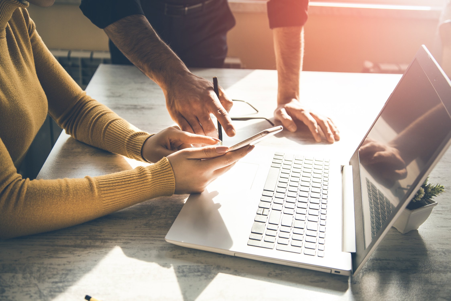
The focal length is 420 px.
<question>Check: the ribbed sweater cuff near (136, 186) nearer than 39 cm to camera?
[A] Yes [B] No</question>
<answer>B</answer>
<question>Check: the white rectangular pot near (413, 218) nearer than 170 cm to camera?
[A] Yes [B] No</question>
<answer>A</answer>
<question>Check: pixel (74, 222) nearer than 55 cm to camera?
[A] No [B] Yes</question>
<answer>A</answer>
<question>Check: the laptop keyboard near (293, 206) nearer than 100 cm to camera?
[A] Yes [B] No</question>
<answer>A</answer>
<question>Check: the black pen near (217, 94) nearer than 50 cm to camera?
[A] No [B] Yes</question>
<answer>A</answer>
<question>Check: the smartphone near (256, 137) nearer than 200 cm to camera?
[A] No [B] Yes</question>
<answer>B</answer>
